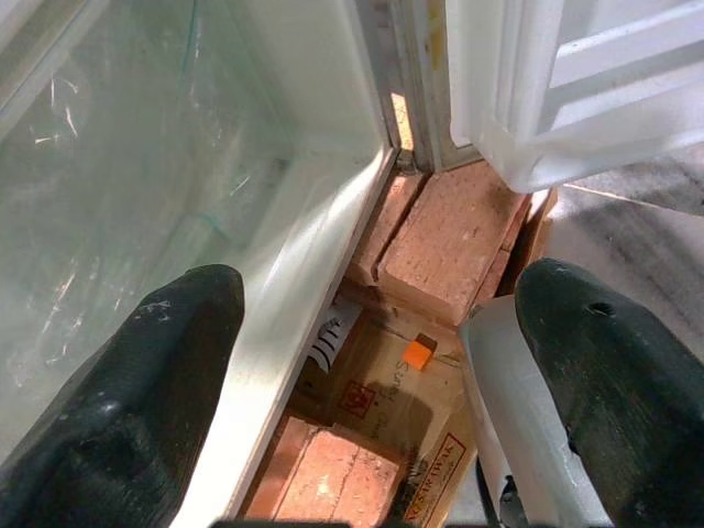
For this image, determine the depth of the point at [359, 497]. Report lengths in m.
I'd estimate 0.421 m.
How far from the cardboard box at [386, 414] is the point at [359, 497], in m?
roughly 0.155 m
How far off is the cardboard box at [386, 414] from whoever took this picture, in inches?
I'd say 22.4 in.
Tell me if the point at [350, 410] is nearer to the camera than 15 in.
nope
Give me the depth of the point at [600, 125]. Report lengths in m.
0.279 m, roughly.
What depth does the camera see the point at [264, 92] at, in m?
Around 0.385 m.
